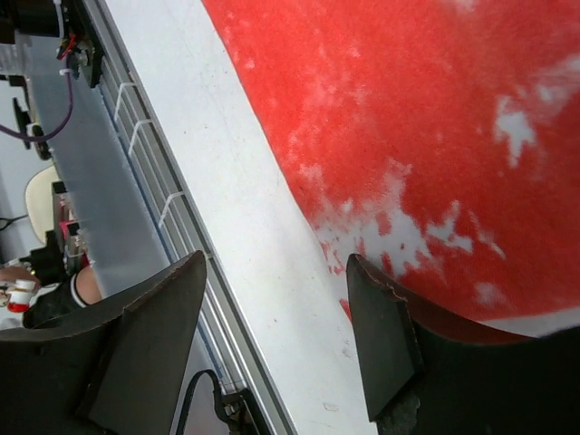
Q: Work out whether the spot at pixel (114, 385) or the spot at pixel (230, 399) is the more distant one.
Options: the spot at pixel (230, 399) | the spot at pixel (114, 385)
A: the spot at pixel (230, 399)
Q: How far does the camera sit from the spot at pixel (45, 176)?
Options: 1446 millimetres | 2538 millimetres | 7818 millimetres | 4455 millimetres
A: 1446 millimetres
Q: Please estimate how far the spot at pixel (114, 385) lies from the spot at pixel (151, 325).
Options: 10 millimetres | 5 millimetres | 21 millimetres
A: 21 millimetres
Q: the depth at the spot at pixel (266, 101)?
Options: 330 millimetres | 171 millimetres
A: 171 millimetres
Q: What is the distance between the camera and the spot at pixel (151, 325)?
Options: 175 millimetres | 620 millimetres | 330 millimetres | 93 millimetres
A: 93 millimetres
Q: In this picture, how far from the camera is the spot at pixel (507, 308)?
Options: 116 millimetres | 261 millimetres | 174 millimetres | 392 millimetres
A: 116 millimetres
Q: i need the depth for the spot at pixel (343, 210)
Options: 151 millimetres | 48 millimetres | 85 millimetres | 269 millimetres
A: 151 millimetres
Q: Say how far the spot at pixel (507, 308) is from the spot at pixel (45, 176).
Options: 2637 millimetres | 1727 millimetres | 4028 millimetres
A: 1727 millimetres
